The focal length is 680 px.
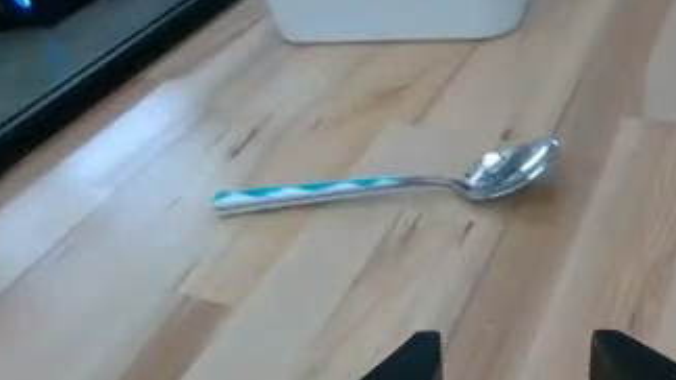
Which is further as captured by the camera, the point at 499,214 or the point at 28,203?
the point at 28,203

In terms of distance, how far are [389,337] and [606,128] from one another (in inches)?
6.57

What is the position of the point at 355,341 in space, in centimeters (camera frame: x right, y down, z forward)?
(0.8, 6.1, 27.3)

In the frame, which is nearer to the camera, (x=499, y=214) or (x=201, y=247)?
(x=499, y=214)

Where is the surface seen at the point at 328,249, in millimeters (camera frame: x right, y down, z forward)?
(-3, 28, 322)

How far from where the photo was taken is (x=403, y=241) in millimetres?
313

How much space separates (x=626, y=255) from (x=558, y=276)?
3.1cm

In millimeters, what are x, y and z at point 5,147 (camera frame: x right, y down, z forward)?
(-203, -25, 464)

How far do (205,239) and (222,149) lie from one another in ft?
0.270

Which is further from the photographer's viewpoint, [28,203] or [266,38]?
[266,38]

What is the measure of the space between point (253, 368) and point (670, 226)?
186 mm

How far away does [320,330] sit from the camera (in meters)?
0.282

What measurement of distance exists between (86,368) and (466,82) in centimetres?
25.7

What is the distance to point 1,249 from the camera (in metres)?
0.392

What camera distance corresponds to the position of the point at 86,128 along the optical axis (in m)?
0.485

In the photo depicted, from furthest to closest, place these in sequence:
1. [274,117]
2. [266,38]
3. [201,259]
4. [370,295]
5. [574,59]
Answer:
[266,38], [274,117], [574,59], [201,259], [370,295]

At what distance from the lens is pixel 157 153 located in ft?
1.426

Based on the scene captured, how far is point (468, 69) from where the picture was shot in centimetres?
42.4

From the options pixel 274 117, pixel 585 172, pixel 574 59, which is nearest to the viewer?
pixel 585 172

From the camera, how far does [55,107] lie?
19.26 inches

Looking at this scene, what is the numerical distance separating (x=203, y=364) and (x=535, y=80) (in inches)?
9.68

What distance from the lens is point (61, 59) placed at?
2948 mm

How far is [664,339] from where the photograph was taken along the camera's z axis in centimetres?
23.0
